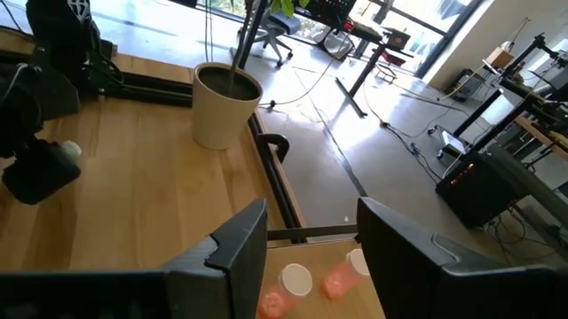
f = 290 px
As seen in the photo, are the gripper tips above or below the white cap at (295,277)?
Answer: above
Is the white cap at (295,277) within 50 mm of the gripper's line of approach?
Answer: no
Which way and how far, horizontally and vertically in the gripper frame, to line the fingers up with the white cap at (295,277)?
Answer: 0.3 in to the left, 4.5 in down
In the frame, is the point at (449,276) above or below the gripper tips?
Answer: below
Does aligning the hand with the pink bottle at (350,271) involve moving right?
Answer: yes
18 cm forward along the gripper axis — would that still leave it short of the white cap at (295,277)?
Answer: no
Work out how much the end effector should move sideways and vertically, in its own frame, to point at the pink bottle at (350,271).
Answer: 1.8 in to the right, 5.4 in down
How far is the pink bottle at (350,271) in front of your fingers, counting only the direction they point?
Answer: 4.7 in
